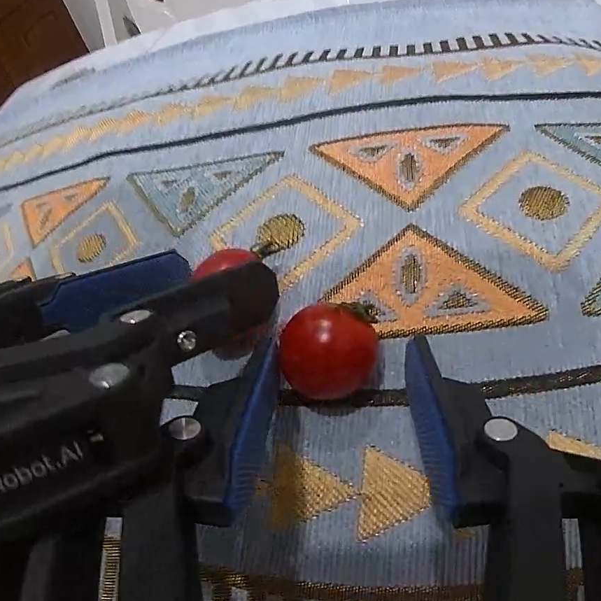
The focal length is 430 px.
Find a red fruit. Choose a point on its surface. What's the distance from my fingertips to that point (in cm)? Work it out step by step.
Where the fingertips would meet: at (343, 360), depth ≈ 12.9 cm
Red fruit: at (329, 343), depth ≈ 11.2 cm
Ahead = object depth - fingertip depth = 11.2 - 12.9 = -1.7 cm
Right of the fingertips ≈ -0.4 cm
Down from the fingertips ≈ -1.0 cm
Total distance = √(ahead² + right² + down²) = √((-1.7)² + (-0.4)² + (-1.0)²) = 2.0 cm
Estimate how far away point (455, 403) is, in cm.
8.8
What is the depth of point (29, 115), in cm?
33.8
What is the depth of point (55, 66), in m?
1.307
